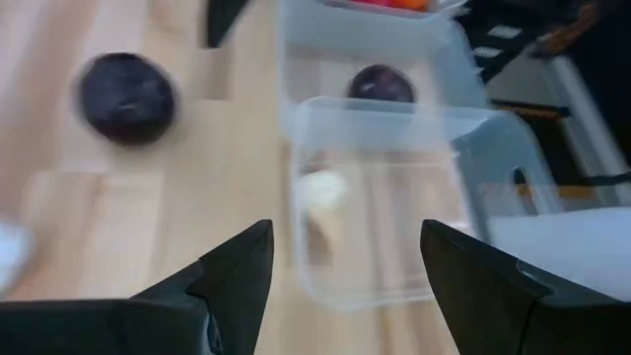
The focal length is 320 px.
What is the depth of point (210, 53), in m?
0.31
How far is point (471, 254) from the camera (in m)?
0.08
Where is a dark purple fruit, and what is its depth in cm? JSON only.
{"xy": [125, 90], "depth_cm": 21.7}
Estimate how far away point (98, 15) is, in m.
0.30
